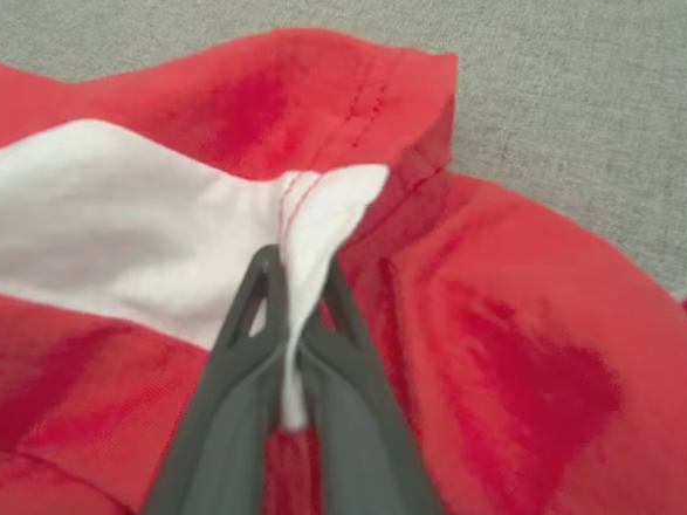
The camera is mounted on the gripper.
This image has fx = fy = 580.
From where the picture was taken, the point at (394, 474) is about 65 mm away.
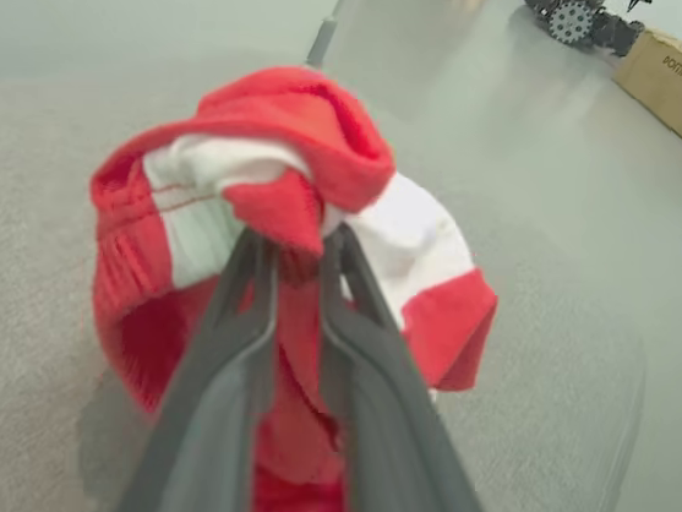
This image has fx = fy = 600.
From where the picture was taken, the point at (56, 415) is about 233 mm away.
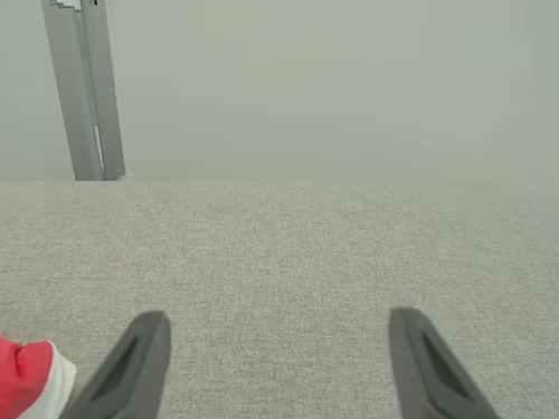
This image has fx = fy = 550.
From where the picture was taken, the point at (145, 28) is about 683 mm away.
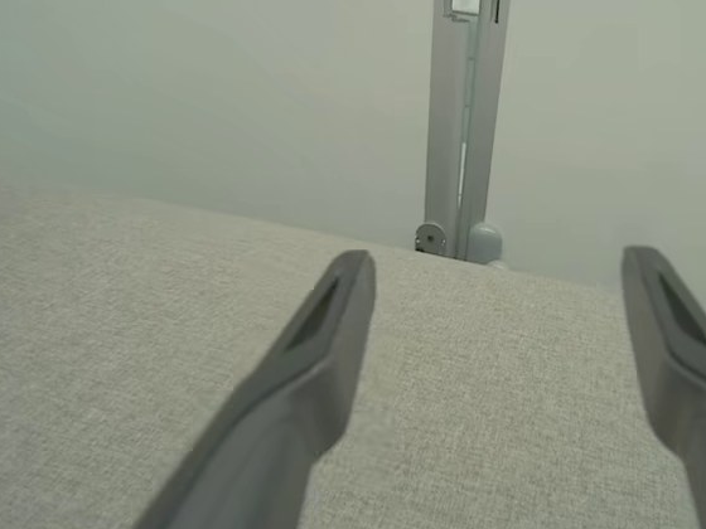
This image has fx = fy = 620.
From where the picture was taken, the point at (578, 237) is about 607 mm away.
